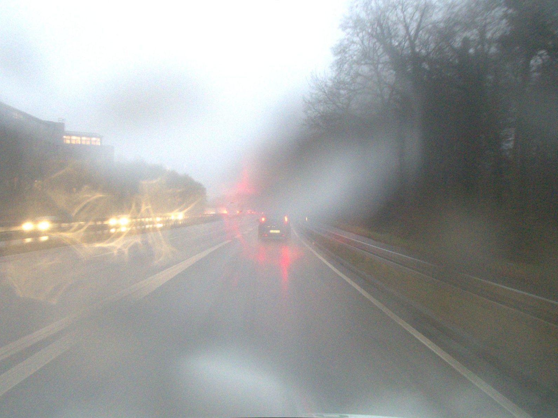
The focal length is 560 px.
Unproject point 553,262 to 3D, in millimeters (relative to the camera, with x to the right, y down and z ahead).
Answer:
(7803, 1461, 16064)

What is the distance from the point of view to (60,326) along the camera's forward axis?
7.18 m

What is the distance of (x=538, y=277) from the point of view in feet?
46.2

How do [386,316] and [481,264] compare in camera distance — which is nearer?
[386,316]

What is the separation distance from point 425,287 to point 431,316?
2541 mm

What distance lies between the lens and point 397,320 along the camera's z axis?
812 cm

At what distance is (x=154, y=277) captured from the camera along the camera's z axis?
12.6 m

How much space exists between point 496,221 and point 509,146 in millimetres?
2592

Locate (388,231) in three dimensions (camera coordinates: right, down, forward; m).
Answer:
(7.67, 1.47, 39.45)

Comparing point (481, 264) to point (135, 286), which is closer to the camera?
point (135, 286)

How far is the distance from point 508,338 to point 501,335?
5.5 inches

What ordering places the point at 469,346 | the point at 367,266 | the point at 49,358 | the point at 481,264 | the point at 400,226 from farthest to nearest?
the point at 400,226
the point at 481,264
the point at 367,266
the point at 469,346
the point at 49,358

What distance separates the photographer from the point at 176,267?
49.1 ft

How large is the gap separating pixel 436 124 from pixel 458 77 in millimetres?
6211

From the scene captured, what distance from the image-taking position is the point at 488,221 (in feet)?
65.6

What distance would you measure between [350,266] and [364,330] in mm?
8555

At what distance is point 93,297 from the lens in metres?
9.77

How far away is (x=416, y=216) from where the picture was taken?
32.8m

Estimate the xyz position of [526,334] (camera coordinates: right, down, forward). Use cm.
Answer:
(283, 137, 646)

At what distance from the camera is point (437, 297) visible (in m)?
9.31

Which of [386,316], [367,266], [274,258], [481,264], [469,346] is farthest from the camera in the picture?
[274,258]

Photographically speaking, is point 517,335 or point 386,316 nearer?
point 517,335

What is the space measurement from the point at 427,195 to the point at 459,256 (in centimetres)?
1193
